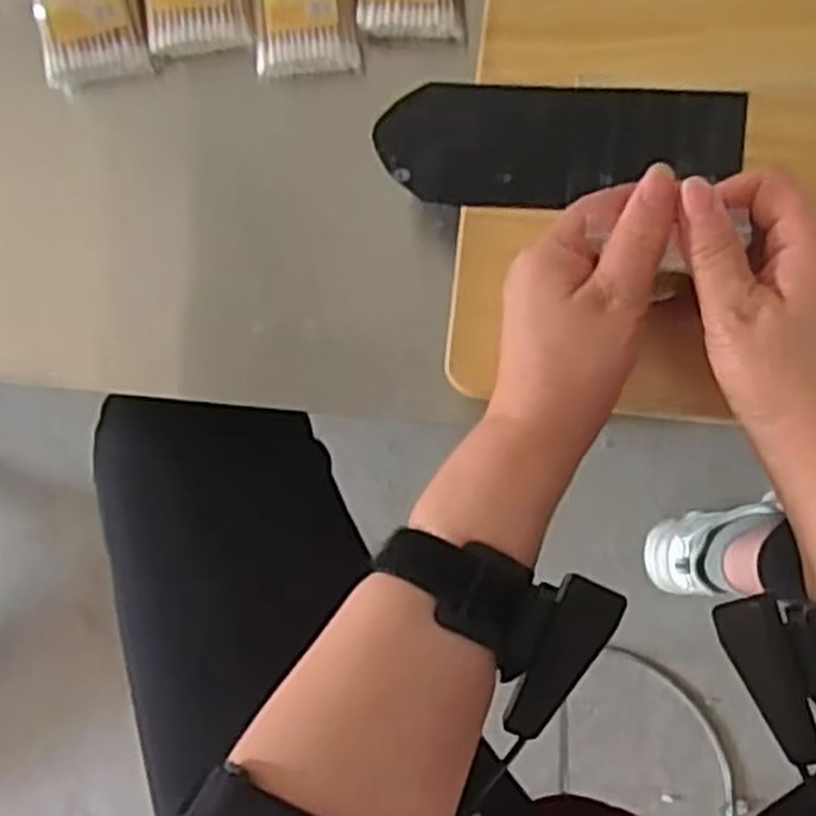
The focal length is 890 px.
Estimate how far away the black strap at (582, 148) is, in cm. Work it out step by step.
Opposite edges: (372, 144), (744, 155)
True size ≈ 18.5 cm
Apparent size = √((744 − 372)² + (155 − 144)²) = 372 px
Depth = focal length × true size / apparent size = 890 × 18.5 / 372 = 44.3 cm
